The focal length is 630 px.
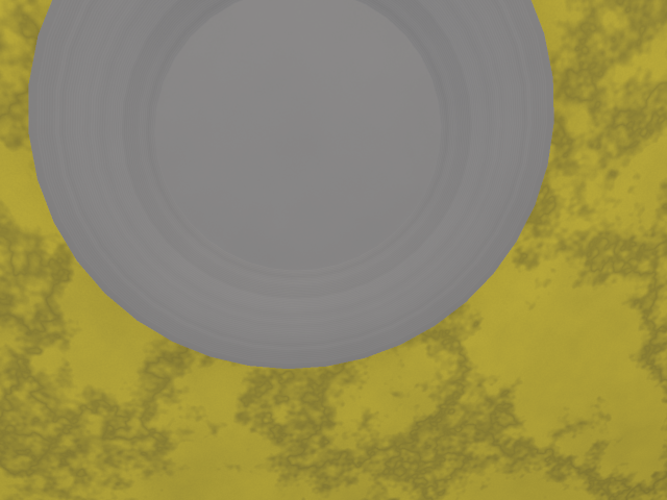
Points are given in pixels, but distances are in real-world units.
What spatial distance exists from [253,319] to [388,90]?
0.419 ft

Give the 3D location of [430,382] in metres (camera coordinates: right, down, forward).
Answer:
(0.055, 0.075, 0.359)

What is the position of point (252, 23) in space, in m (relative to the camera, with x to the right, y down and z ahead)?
(-0.034, -0.096, 0.267)

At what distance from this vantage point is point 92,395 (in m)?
0.34

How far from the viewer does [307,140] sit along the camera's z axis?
0.952 ft

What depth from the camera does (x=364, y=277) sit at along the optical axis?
1.044 feet

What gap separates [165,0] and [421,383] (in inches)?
9.29

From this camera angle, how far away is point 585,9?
28.6 centimetres

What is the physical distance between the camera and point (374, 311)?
320 millimetres

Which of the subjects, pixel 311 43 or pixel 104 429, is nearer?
pixel 311 43

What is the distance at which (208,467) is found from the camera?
364 mm

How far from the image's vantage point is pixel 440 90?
0.944 ft

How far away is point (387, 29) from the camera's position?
27.5cm

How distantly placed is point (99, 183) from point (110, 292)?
0.166 ft

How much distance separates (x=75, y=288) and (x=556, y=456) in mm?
299

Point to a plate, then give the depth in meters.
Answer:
(291, 163), 0.294 meters
